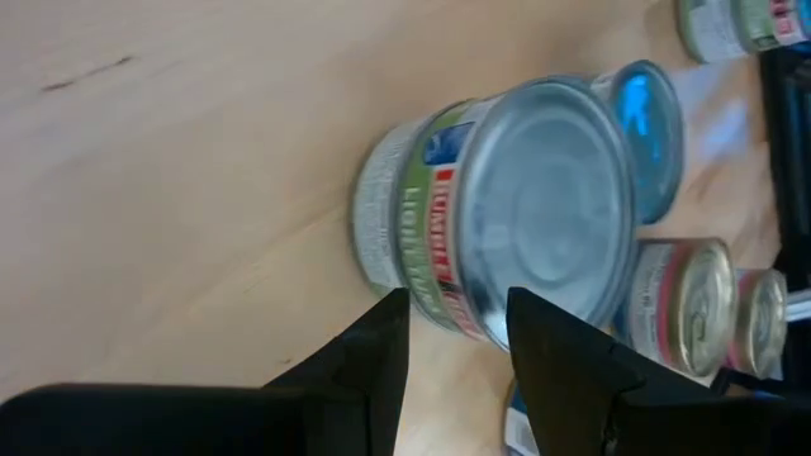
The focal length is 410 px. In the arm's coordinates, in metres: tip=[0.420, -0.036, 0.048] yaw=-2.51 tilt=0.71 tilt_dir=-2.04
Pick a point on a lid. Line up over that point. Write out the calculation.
Lid: pixel (643, 93)
Spot straight below the gripper: (443, 303)
Error right in the picture ≈ 0.153 m
Error up in the picture ≈ 0.086 m
Picture right, in the arm's axes = (cos(yaw), sin(yaw)) = (cos(-2.51), sin(-2.51)) = (-0.807, -0.590)
Picture up, in the arm's axes = (-sin(yaw), cos(yaw)) = (0.590, -0.807)
Move = error right × picture right + error up × picture up = 0.153 × (-0.807, -0.590) + 0.086 × (0.590, -0.807) = (-0.073, -0.160) m
Target = tip + move = (0.420, -0.036) + (-0.073, -0.160) = (0.347, -0.196) m
Distance to move = √((-0.073)² + (-0.160)²) = 0.176 m
Lined up before the move (within 0.02 m)? 0.176 ≥ 0.02, so no
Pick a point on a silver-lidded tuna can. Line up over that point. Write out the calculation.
Silver-lidded tuna can: pixel (755, 347)
Spot straight below the gripper: (443, 303)
Error right in the picture ≈ 0.307 m
Error up in the picture ≈ -0.077 m
Picture right, in the arm's axes = (cos(yaw), sin(yaw)) = (cos(-2.51), sin(-2.51)) = (-0.807, -0.590)
Picture up, in the arm's axes = (-sin(yaw), cos(yaw)) = (0.590, -0.807)
Move = error right × picture right + error up × picture up = 0.307 × (-0.807, -0.590) + (-0.077) × (0.590, -0.807) = (-0.293, -0.119) m
Target = tip + move = (0.420, -0.036) + (-0.293, -0.119) = (0.127, -0.155) m
Distance to move = √((-0.293)² + (-0.119)²) = 0.316 m
Lined up before the move (within 0.02 m)? 0.316 ≥ 0.02, so no
